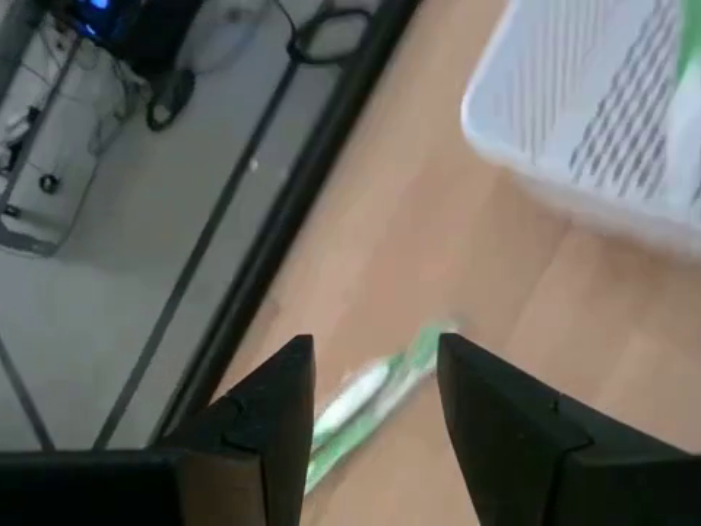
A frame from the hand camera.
Query: How far is the green brush at [692, 75] from me, looking through this camera?
[1] 18.5 centimeters
[2] 4.7 centimeters
[3] 9.3 centimeters
Result: 1
Query: How far does the TCP still need to travel forward to reach the level of the loose green toothbrush at [373, 395]?
[1] 12.4 centimeters
[2] 8.2 centimeters
Result: 1
Query: How far should you strafe to line up with the green brush at [692, 75]?
[1] right: 13.3 centimeters
[2] left: 13.3 centimeters
Result: 1
Query: In the gripper frame, where vertically is the green brush at [692, 75] compared with the gripper's line of pointing?
[1] up: 6.4 centimeters
[2] down: 6.4 centimeters
Result: 1
